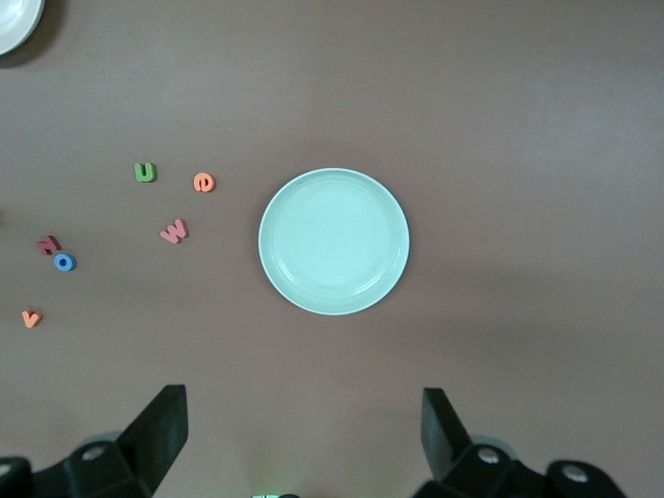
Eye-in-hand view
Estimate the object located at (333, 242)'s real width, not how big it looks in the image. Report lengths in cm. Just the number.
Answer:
19.9
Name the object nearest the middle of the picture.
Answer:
A round plate
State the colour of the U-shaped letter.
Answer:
Green
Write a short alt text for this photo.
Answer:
A turquoise plate and several small colourful letters lie on a plain grey-brown surface, with dark gripper fingers at the bottom edge.
